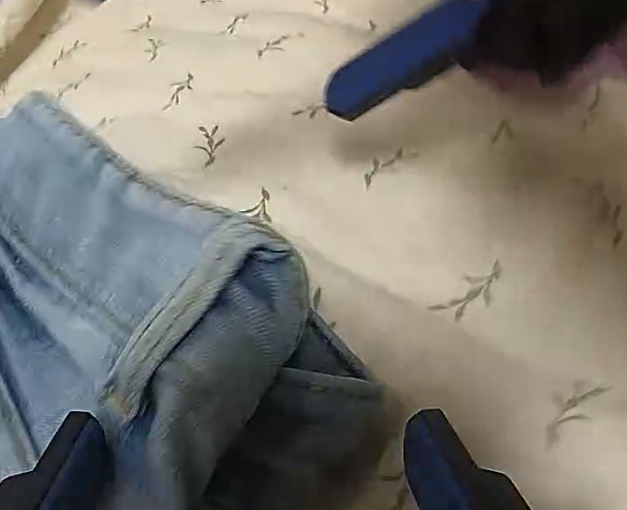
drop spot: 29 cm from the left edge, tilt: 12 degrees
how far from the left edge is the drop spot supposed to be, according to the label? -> the label puts it 29 cm from the left edge.
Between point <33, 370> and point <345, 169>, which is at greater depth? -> Point <345, 169>
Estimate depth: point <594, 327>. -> 113 mm
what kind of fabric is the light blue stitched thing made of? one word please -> denim
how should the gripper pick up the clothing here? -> pinch a fold and lift gently
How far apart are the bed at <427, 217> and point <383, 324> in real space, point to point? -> 31 mm
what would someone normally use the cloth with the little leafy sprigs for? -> it's normally used to cover a bed.
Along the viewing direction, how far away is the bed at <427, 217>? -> 139 mm
